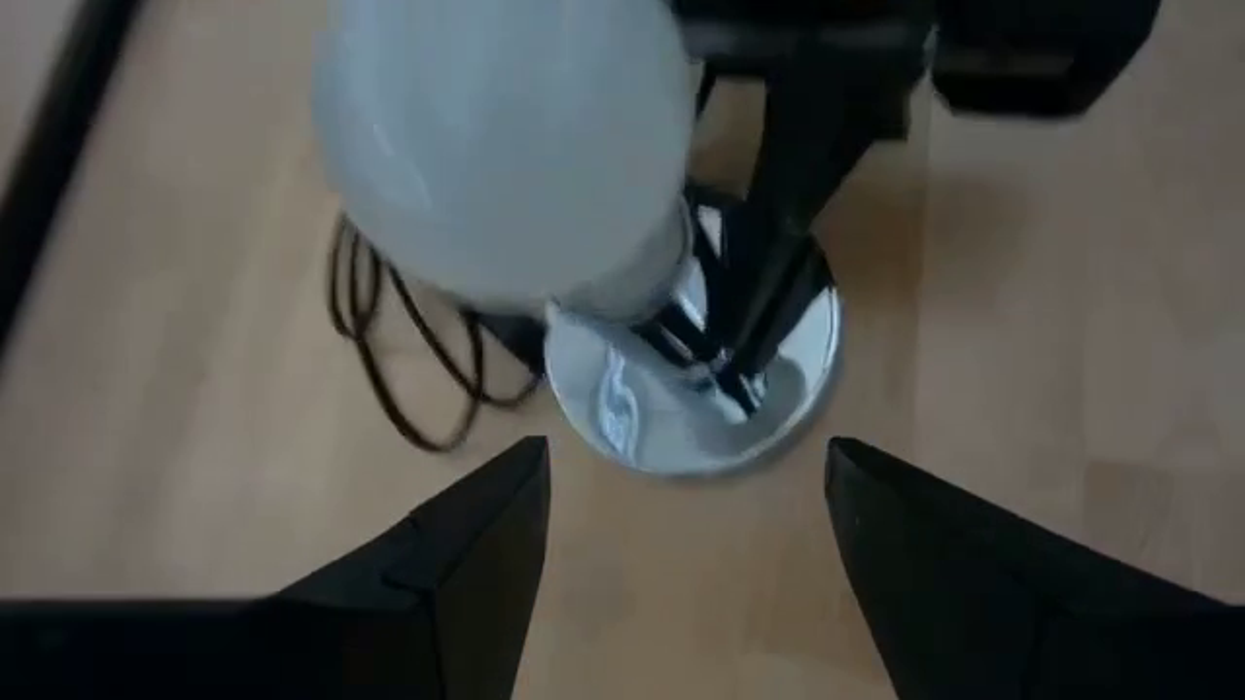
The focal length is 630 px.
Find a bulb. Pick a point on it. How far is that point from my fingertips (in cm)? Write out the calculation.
Where the fingertips would meet: pixel (685, 465), depth ≈ 11.0 cm
Bulb: pixel (502, 105), depth ≈ 8.1 cm
Ahead = object depth - fingertip depth = 8.1 - 11.0 = -2.9 cm
Right of the fingertips ≈ -2.6 cm
Down from the fingertips ≈ -5.1 cm
Distance = √(ahead² + right² + down²) = √((-2.9)² + (-2.6)² + (-5.1)²) = 6.4 cm
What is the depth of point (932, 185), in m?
0.198
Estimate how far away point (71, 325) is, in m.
0.344
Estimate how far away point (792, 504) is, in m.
0.186
